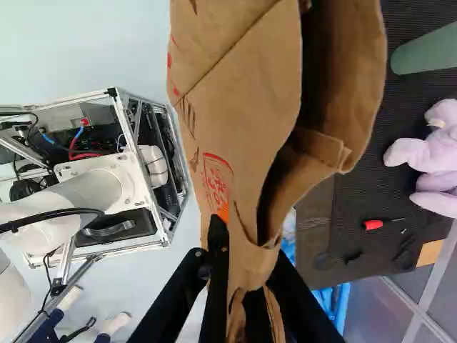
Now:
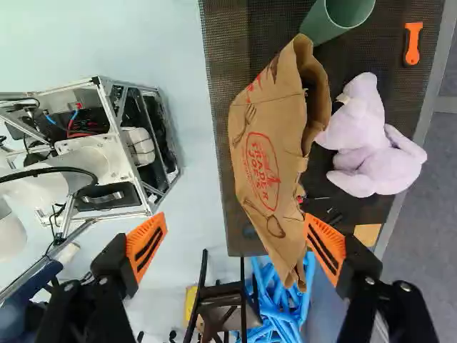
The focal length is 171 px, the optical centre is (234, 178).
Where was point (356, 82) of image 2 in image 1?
[444, 107]
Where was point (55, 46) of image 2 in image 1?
[72, 68]
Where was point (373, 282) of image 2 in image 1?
on the gripper
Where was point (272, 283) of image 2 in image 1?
hidden
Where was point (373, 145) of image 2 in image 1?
out of view
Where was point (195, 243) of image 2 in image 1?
hidden
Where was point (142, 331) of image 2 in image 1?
out of view
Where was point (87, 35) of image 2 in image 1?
[111, 58]
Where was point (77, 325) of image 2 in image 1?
on the gripper
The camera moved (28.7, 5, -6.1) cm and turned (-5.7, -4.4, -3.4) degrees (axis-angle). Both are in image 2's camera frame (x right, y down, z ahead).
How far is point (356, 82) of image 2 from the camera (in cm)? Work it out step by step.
Same point in image 1: (444, 107)
Lens distortion: too large to triangulate
Depth by eye ≈ 42.2 cm
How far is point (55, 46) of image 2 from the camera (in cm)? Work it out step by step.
Same point in image 1: (72, 68)
Lens distortion: too large to triangulate
Depth by eye ≈ 93.8 cm
